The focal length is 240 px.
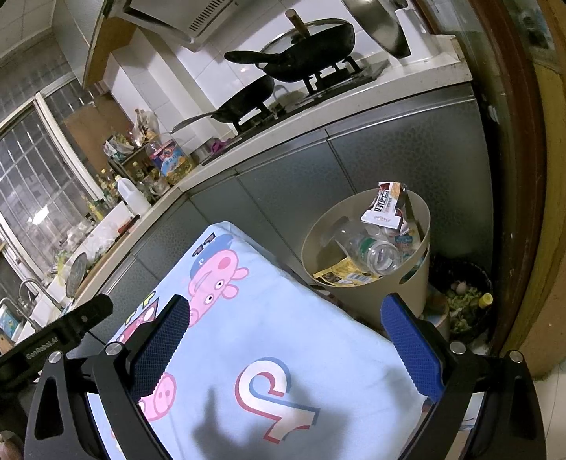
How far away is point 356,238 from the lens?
37.4 cm

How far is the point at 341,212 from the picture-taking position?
1.475ft

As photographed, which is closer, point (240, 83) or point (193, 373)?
point (193, 373)

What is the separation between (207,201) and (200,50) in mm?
815

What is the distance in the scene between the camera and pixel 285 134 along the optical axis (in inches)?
22.99

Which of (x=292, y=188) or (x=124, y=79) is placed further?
(x=124, y=79)

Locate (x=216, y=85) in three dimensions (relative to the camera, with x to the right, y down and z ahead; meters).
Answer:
(-0.372, -0.812, 1.149)

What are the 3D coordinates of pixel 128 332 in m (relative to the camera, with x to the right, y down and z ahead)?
(-0.391, 0.257, 0.481)

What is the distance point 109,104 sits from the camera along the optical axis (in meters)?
1.242

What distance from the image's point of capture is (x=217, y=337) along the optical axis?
0.318 m

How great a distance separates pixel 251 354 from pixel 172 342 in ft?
0.664

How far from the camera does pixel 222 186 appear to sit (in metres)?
0.885

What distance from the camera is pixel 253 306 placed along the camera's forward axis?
0.327 m

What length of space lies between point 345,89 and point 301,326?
0.515m

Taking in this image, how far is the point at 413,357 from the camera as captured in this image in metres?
0.075

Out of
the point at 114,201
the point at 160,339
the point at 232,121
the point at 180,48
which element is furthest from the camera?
the point at 114,201

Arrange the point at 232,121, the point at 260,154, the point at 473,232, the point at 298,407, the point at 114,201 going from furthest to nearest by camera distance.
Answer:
the point at 114,201 > the point at 232,121 > the point at 260,154 > the point at 473,232 > the point at 298,407

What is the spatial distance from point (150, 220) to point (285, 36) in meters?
0.858

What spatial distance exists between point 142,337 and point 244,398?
0.686 ft

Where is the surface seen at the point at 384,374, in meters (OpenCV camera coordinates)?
(0.089, 0.128, 0.172)

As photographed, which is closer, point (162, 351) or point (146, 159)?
point (162, 351)

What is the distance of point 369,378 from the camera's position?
178mm

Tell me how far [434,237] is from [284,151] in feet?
1.583
